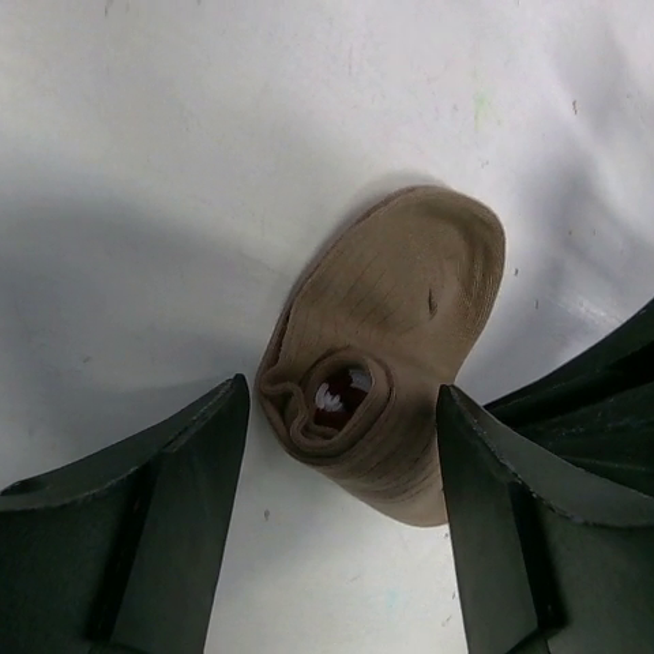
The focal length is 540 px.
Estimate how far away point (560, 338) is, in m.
0.272
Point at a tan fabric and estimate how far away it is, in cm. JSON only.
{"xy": [394, 303], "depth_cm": 18.1}
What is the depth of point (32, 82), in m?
0.109
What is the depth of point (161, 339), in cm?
14.0
